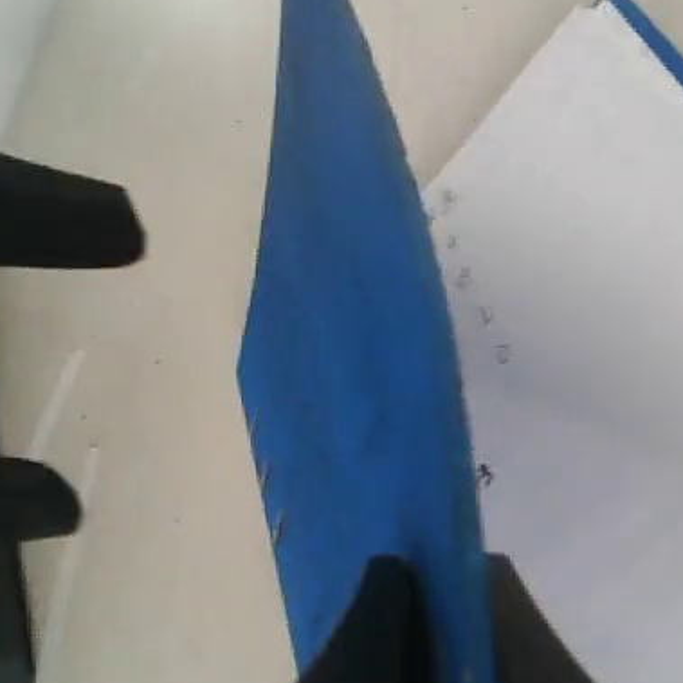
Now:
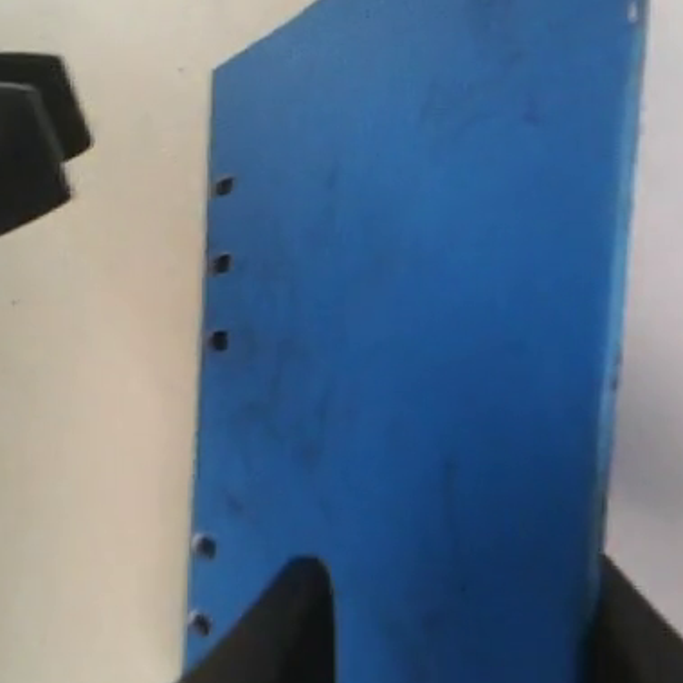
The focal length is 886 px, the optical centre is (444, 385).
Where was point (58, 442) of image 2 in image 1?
[173, 507]
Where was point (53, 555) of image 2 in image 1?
[147, 620]
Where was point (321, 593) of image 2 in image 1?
on the gripper
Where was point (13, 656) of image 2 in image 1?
out of view
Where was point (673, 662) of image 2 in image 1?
on the gripper
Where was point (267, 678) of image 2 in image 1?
on the gripper
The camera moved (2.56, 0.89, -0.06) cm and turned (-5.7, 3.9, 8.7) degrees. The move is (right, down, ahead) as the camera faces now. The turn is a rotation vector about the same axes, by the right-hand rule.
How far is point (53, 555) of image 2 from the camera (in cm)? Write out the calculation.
Match in image 1: (147, 620)
Lens distortion: small
With the camera's turn undone = (147, 620) rotated by (5.7, -3.9, -8.7) degrees = (119, 579)
Parallax in x = 119 - 53 = 66 px
Pixels from centre = 119 - 444 = -325 px
Depth = (focal length * move right - pixels from centre * move ahead) / parallax = (886 * 2.56 - (-325) * (-0.06)) / 66 = (2268.16 - 19.5) / 66 = 2248.66 / 66 = 34.1 cm
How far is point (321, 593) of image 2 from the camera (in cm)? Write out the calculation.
Match in image 1: it moves with the camera, so can't triangulate
Depth ~ 10.6 cm
